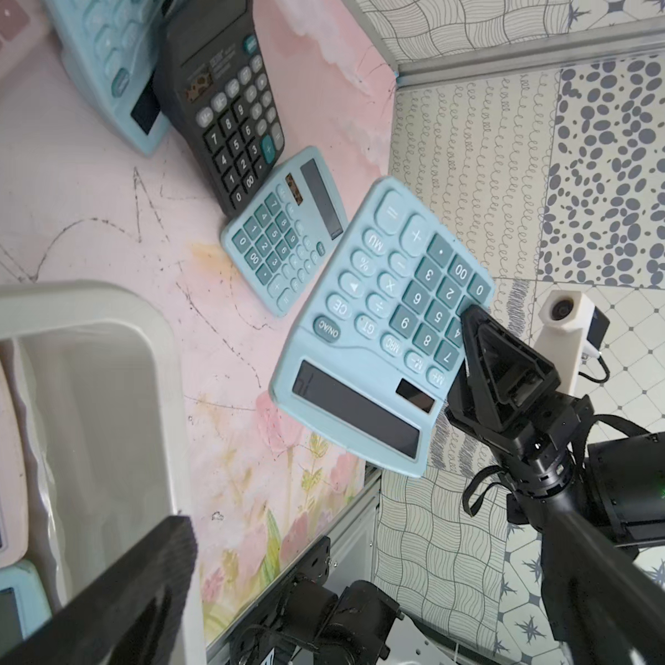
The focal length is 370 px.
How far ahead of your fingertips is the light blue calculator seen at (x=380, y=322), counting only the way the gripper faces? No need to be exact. Around 0.14m forward.
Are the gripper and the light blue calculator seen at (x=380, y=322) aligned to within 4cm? Yes
